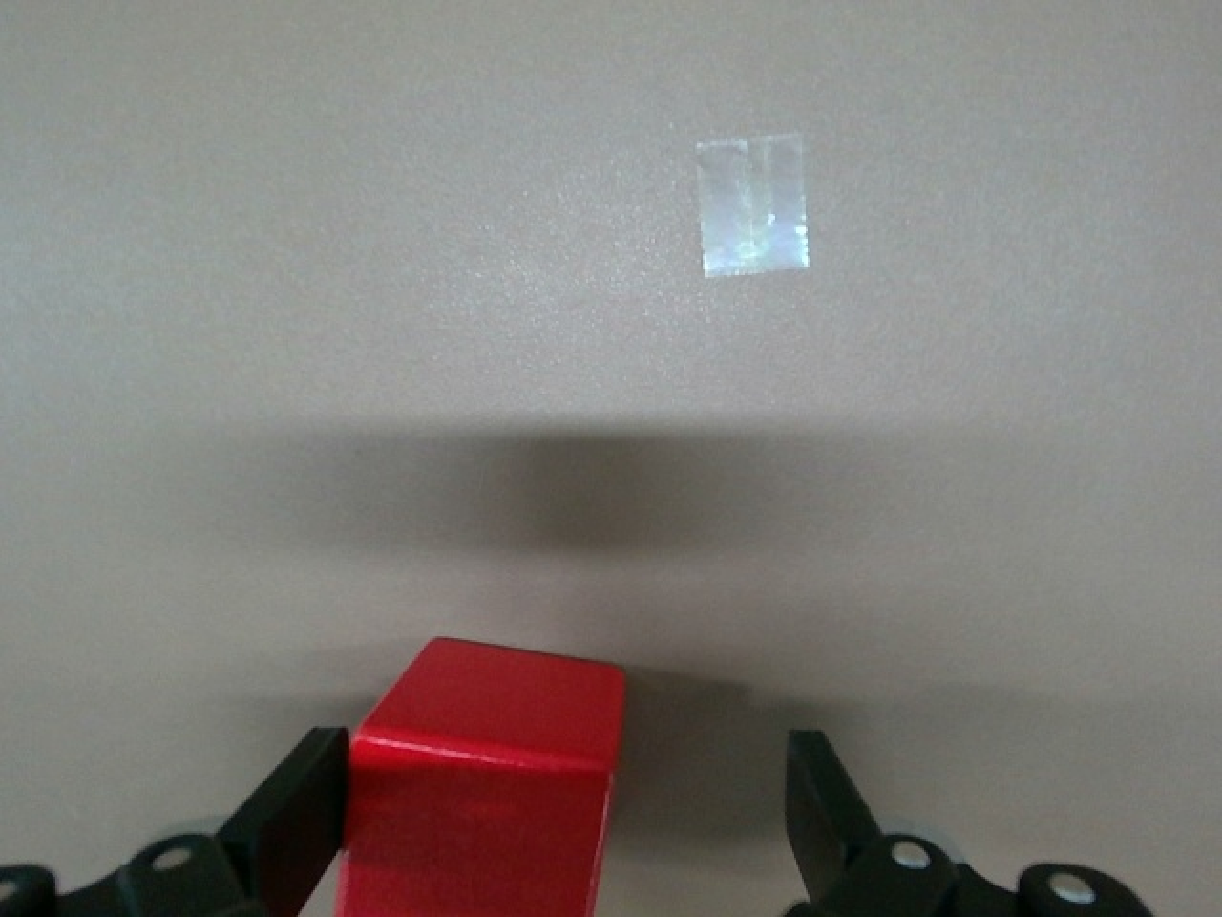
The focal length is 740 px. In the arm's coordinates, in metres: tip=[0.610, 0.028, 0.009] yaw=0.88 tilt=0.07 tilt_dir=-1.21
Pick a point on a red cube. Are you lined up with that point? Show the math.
Red cube: at (491, 780)
Where the gripper would land: (570, 746)
Offset right in the image ≈ -0.012 m
Offset up in the image ≈ 0.008 m (measured parallel to the ground, though from here the point appears below the landing spot)
Image right, in the arm's axes = (cos(yaw), sin(yaw)) = (cos(0.88), sin(0.88)) = (0.637, 0.771)
Image up, in the arm's axes = (-sin(yaw), cos(yaw)) = (-0.771, 0.637)
Move = offset right × image right + offset up × image up = -0.012 × (0.637, 0.771) + 0.008 × (-0.771, 0.637) = (-0.014, -0.004) m
Goal = tip + move = (0.610, 0.028) + (-0.014, -0.004) = (0.596, 0.024) m
Length of the move = √((-0.014)² + (-0.004)²) = 0.015 m
Lined up (within 0.02 m)? 0.015 < 0.02, so yes
